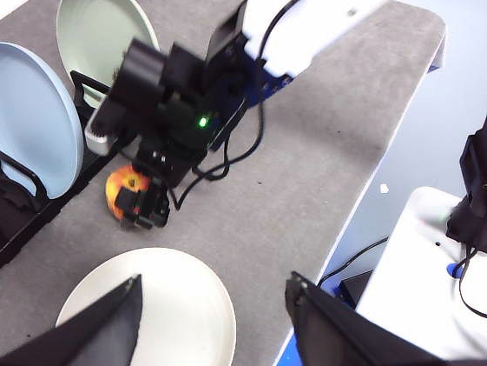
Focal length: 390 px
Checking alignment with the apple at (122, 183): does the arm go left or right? Should be left.
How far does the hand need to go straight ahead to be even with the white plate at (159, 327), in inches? Approximately 10.8 in.
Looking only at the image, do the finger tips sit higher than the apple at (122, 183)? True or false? False.
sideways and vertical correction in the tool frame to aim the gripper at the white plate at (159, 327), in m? You'd move 0.066 m to the left and 0.220 m down.
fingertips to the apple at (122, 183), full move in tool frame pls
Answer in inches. The TCP reaches the apple at (122, 183) after a tool-frame translation of 4.6 in to the left, 2.9 in down and 14.4 in forward.
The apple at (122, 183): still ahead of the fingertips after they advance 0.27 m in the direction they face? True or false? True.
